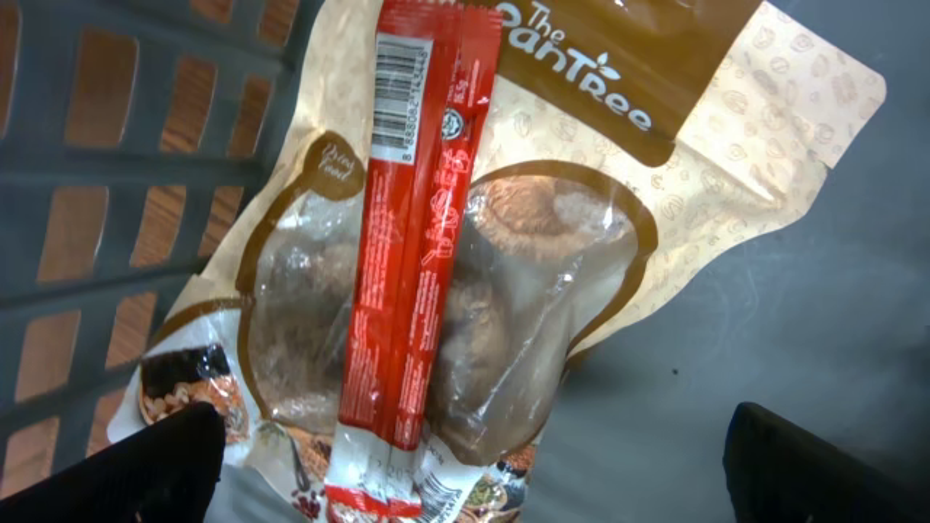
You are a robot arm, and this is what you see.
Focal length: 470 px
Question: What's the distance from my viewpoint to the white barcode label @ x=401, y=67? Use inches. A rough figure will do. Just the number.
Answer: 5

